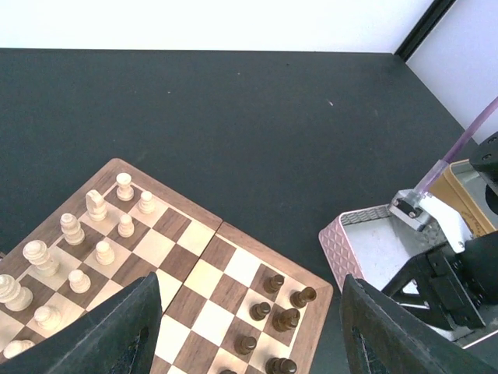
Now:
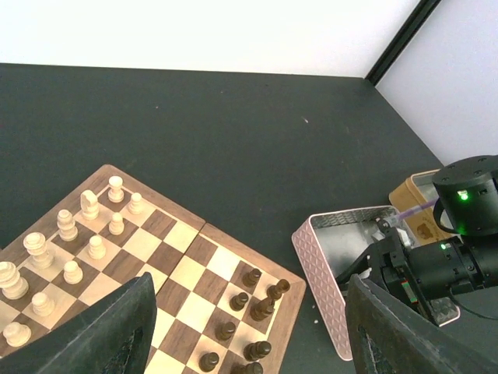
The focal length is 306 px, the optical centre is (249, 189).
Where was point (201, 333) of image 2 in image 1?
[218, 347]
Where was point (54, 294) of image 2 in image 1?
[61, 305]
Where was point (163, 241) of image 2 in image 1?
[176, 243]
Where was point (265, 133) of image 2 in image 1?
[286, 119]
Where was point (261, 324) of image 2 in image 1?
[285, 335]
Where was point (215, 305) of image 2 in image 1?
[234, 315]
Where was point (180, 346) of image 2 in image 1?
[196, 361]
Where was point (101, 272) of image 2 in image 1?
[110, 279]
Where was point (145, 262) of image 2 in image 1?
[158, 268]
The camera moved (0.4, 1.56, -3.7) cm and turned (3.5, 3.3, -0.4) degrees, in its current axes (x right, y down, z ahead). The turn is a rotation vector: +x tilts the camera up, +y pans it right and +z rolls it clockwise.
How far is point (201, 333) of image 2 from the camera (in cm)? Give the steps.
Match in image 1: (218, 347)
Lens distortion: small
With the camera's turn undone = (218, 347) rotated by (-3.5, -3.3, 0.4) degrees = (197, 373)
Disparity in y = 373 - 333 = 40 px
Pixels from centre = 373 - 189 = 184 px
Depth = (focal length · move down - pixels from centre · move ahead) / disparity = (306 · 1.56 - 184 · (-3.7)) / 40 = (477.36 - (-680.8)) / 40 = 1158.16 / 40 = 29.0 cm
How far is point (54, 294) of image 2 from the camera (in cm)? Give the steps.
Match in image 1: (61, 305)
Lens distortion: small
With the camera's turn undone = (61, 305) rotated by (-3.5, -3.3, 0.4) degrees = (29, 331)
Disparity in y = 331 - 294 = 37 px
Pixels from centre = 331 - 189 = 142 px
Depth = (focal length · move down - pixels from centre · move ahead) / disparity = (306 · 1.56 - 142 · (-3.7)) / 37 = (477.36 - (-525.4)) / 37 = 1002.76 / 37 = 27.1 cm
